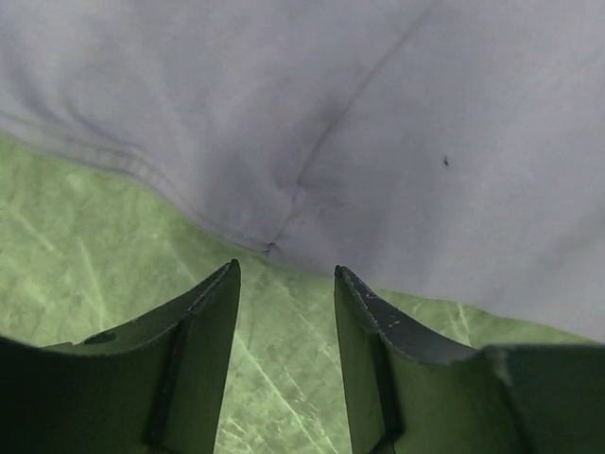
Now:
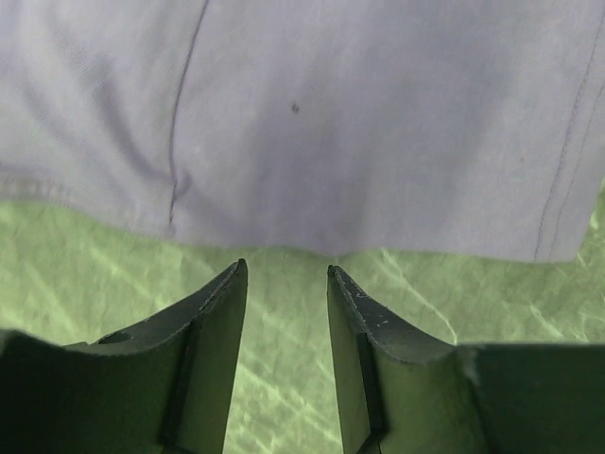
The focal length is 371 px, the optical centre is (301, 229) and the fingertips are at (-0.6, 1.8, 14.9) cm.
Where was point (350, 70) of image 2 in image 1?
[509, 142]
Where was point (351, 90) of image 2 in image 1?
[503, 160]
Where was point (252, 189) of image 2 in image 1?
[371, 228]
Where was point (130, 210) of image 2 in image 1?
[233, 220]
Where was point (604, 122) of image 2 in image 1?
out of view
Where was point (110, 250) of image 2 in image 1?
[186, 247]
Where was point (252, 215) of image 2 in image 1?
[365, 250]
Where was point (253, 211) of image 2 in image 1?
[367, 247]
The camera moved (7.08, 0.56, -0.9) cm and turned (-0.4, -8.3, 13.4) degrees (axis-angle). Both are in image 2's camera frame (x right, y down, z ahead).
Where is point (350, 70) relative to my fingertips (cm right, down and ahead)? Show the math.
Match in image 1: (509, 142)
Lens distortion: small
Corrected for the turn = (509, 142) rotated by (0.4, 8.3, -13.4) degrees = (556, 74)
Shift in x = 556 - 350 = 206 px
Pixels from centre = 556 - 301 = 255 px
Depth = (focal length · move right - pixels from centre · move ahead) / shift = (371 · 7.08 - 255 · (-0.9)) / 206 = (2626.68 - (-229.5)) / 206 = 2856.18 / 206 = 13.9 cm
Right of the camera = (x - centre x) · depth / focal length = (350 - 301) · 13.9 / 371 = 1.8 cm
Down from the camera = (y - centre y) · depth / focal length = (70 - 229) · 13.9 / 371 = -6.0 cm
Offset = (right, down, depth) - fingertips = (1.8, -6.0, 13.9) - (-0.6, 1.8, 14.9) = (2.4, -7.8, -1.0) cm
Between the fingers? no
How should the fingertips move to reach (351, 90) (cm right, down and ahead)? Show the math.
Match in image 1: (503, 160)
Lens distortion: small
Corrected for the turn = (503, 160) rotated by (0.4, 8.3, -13.4) degrees = (554, 95)
Shift in x = 554 - 351 = 203 px
Pixels from centre = 554 - 301 = 253 px
Depth = (focal length · move right - pixels from centre · move ahead) / shift = (371 · 7.08 - 253 · (-0.9)) / 203 = (2626.68 - (-227.7)) / 203 = 2854.38 / 203 = 14.1 cm
Right of the camera = (x - centre x) · depth / focal length = (351 - 301) · 14.1 / 371 = 1.9 cm
Down from the camera = (y - centre y) · depth / focal length = (90 - 229) · 14.1 / 371 = -5.3 cm
Offset = (right, down, depth) - fingertips = (1.9, -5.3, 14.1) - (-0.6, 1.8, 14.9) = (2.5, -7.1, -0.8) cm
Between the fingers? no
